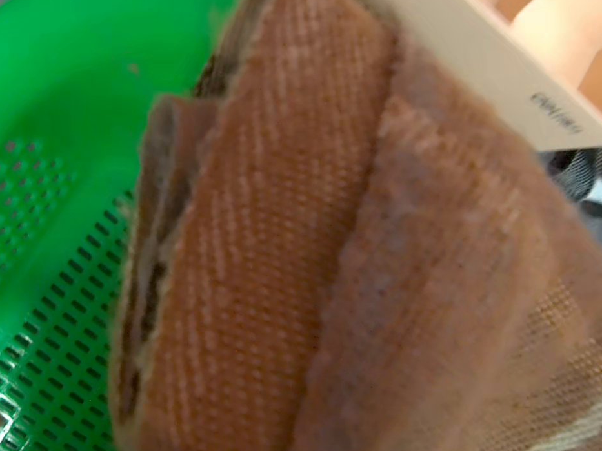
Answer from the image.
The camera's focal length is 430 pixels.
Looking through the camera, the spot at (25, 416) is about 17.5 cm away.
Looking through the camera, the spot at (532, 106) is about 25.4 cm away.
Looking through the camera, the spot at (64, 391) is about 18.1 cm away.
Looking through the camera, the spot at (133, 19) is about 10.6 cm away.
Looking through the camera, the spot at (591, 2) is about 27.0 cm away.
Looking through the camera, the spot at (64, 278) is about 18.0 cm away.
